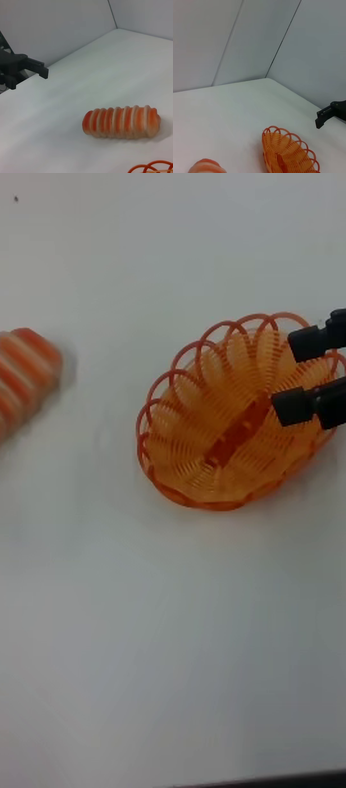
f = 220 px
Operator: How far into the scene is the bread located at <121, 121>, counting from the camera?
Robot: 39.7 centimeters
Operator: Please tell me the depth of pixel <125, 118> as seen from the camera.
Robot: 39.6 centimeters
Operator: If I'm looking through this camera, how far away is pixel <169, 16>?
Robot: 61.0 centimeters
